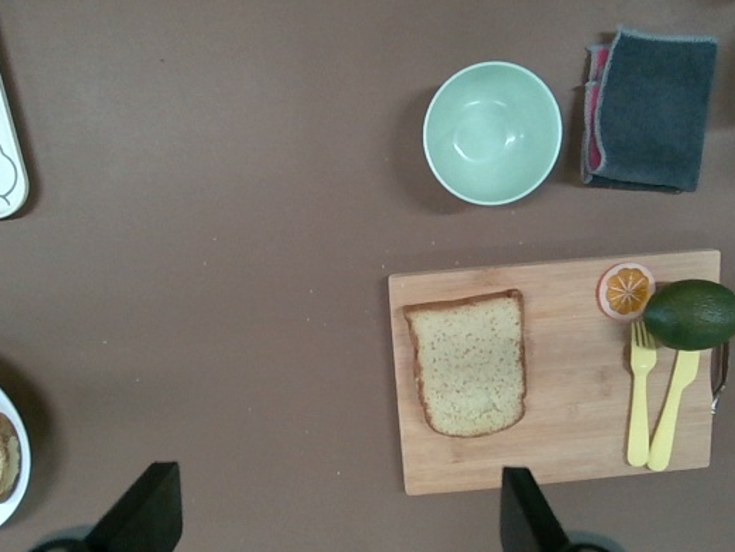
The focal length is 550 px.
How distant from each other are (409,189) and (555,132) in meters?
0.142

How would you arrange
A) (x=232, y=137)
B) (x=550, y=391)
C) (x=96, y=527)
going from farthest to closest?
1. (x=550, y=391)
2. (x=232, y=137)
3. (x=96, y=527)

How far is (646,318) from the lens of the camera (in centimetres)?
51.1

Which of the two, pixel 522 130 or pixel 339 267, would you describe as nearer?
pixel 522 130

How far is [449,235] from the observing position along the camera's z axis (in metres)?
0.539

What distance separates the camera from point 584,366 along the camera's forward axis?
550 millimetres

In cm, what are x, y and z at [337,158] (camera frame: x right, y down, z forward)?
(-2.8, -11.2, 52.5)

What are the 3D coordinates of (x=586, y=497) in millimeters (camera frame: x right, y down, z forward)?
(241, 244, 590)

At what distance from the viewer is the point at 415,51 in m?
0.506

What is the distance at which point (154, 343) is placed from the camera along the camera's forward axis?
22.08 inches

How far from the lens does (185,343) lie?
22.07 inches

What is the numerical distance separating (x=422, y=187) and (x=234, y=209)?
183 millimetres

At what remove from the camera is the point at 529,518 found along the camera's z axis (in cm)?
11.8

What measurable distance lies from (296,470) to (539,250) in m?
0.344

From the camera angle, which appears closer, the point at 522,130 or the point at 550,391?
the point at 522,130

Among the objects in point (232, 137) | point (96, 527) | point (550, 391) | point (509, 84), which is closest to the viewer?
point (96, 527)

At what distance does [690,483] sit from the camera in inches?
23.07

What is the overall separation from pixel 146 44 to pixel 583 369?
52.7 centimetres

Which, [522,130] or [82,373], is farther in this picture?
[82,373]

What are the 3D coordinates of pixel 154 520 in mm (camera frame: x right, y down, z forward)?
(-52, 60, 134)

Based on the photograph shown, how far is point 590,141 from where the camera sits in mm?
496

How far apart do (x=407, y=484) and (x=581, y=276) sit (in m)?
0.283

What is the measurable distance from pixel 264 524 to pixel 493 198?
42.5cm
